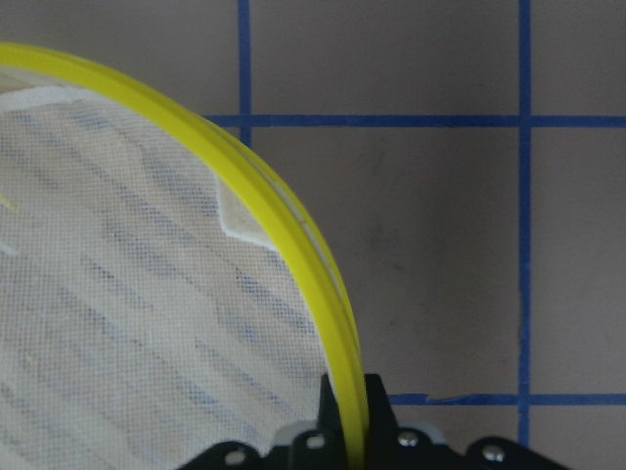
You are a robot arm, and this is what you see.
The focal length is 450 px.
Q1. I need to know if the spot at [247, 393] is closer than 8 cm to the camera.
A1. no

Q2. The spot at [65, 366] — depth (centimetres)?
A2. 15.9 cm

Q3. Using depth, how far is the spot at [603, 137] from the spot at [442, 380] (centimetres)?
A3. 24.6 cm

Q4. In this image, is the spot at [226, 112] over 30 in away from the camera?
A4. no

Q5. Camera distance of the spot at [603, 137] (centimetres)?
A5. 37.9 cm

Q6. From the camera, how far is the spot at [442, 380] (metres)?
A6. 0.388 m

